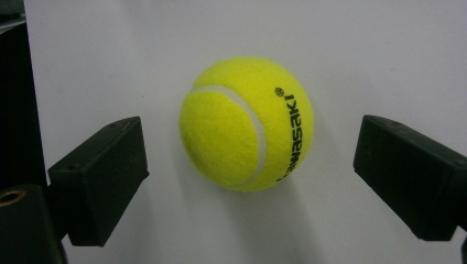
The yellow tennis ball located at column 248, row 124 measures 0.06 metres across.
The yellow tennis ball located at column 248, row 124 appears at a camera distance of 0.09 metres.
